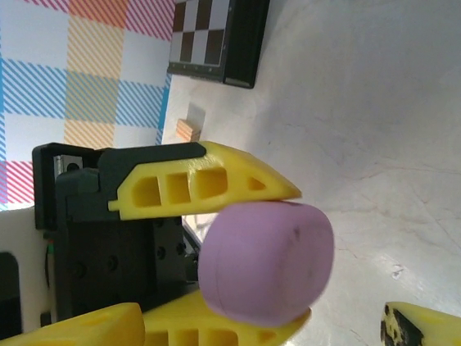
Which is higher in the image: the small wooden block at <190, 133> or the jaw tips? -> The small wooden block at <190, 133>
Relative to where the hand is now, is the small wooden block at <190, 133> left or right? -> Left
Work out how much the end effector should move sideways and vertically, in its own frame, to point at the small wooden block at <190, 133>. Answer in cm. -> 10.6 centimeters to the left / 5.8 centimeters down
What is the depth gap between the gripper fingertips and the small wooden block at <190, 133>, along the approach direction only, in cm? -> ~42.4 centimeters
